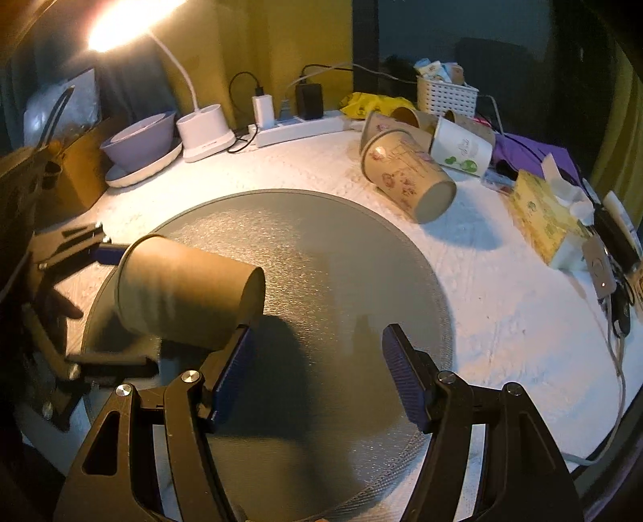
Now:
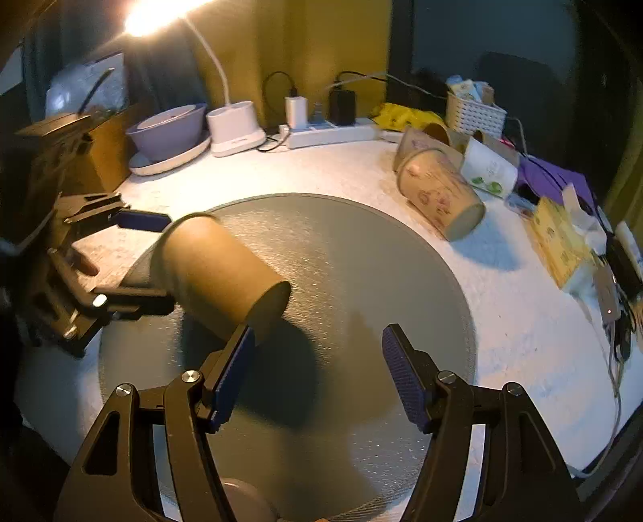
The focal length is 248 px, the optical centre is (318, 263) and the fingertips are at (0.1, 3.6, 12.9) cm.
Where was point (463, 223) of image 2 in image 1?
[433, 203]
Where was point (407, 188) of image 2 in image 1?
[371, 173]
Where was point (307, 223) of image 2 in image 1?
[276, 218]
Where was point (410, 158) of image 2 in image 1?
[373, 142]
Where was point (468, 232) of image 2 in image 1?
[440, 213]
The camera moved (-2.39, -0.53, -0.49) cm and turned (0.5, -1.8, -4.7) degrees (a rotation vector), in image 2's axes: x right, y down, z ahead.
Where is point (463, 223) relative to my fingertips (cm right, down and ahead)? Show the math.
Match in image 1: (433, 203)
Lens distortion: too large to triangulate
Depth ~ 20.2 cm
Right of the camera ~ 13.7 cm
Down from the camera ~ -3.8 cm
Offset = (right, down, depth) - fingertips = (13.7, -3.8, 20.2) - (0.1, 3.6, 12.9) = (13.6, -7.4, 7.3) cm
Is that point where the fingertips would close? no
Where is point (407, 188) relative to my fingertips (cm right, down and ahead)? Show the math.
Match in image 1: (371, 173)
Lens distortion: too large to triangulate
Depth ~ 23.9 cm
Right of the camera ~ 9.3 cm
Down from the camera ~ -7.8 cm
Offset = (right, down, depth) - fingertips = (9.3, -7.8, 23.9) - (0.1, 3.6, 12.9) = (9.2, -11.4, 11.0) cm
Is that point where the fingertips would close? no
